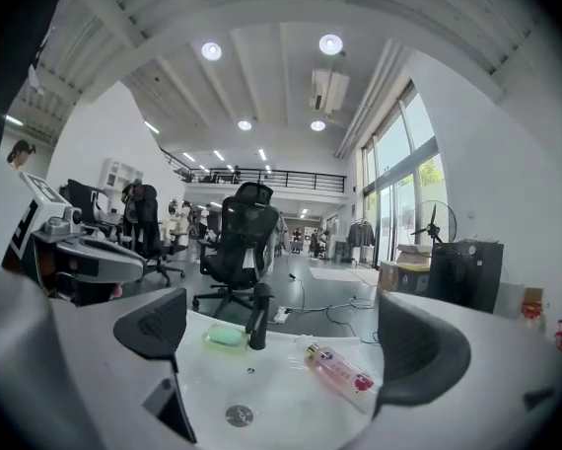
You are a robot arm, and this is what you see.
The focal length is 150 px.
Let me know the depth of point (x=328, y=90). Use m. 3.7 meters, roughly.
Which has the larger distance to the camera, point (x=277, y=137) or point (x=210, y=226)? Point (x=277, y=137) is farther.
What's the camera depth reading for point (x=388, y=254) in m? That's 3.5 meters.
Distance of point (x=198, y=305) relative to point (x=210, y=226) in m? About 2.3 meters apart.
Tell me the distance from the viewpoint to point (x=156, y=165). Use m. Its depth is about 3.6 meters.
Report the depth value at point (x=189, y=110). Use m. 5.2 meters or so.
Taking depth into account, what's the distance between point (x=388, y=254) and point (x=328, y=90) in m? 5.3 meters
